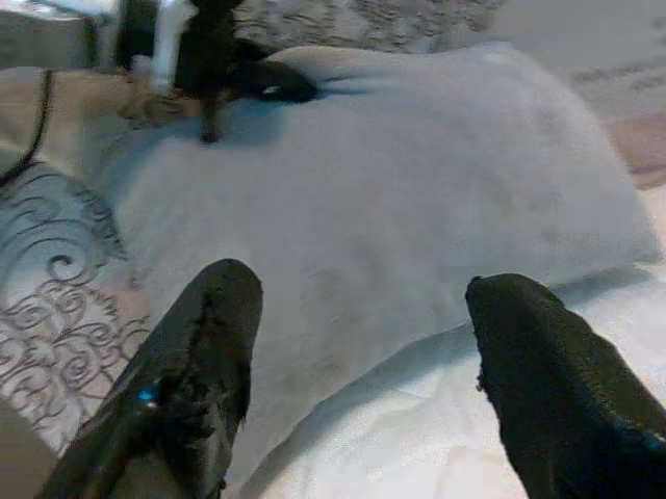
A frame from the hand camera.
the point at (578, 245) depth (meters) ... 0.319
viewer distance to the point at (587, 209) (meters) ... 0.323
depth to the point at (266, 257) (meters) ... 0.272
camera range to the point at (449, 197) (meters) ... 0.295
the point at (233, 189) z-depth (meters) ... 0.290
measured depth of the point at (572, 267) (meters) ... 0.319
